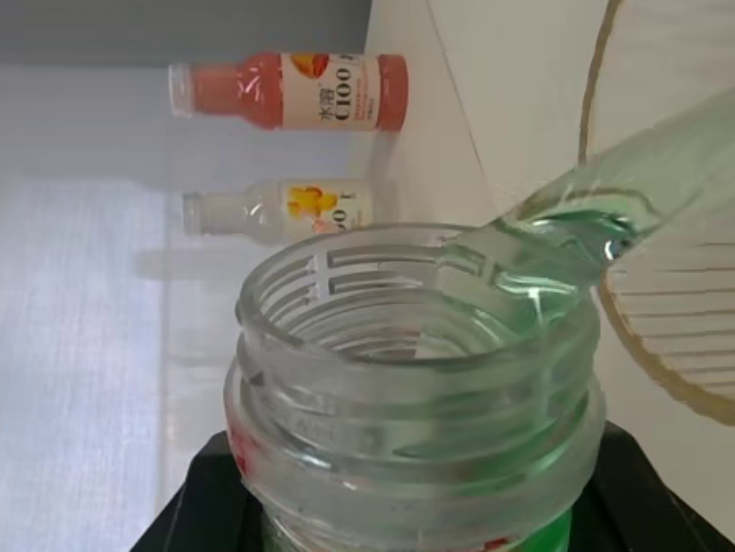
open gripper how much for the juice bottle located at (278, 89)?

0.058 metres

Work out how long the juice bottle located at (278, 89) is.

0.195 metres

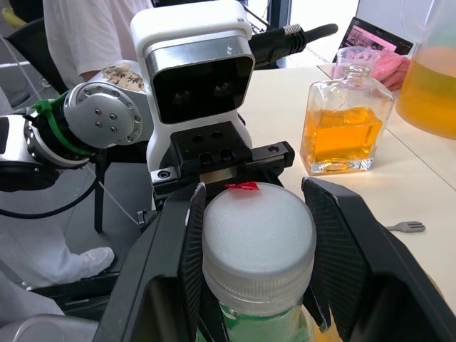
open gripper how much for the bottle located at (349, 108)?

0.106 metres

